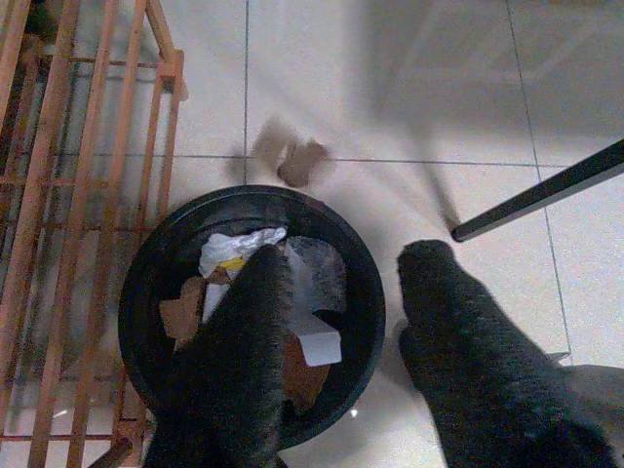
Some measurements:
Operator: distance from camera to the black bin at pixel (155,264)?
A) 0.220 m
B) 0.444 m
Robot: B
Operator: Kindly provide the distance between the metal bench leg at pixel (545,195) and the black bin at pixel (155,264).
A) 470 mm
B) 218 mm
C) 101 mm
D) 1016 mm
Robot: A
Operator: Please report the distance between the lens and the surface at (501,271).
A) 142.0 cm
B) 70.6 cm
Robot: B
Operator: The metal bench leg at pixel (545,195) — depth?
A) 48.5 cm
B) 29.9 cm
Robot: A
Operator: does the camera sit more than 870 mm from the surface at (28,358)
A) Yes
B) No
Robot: B
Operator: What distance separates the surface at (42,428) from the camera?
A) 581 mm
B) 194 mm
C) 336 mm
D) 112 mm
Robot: C
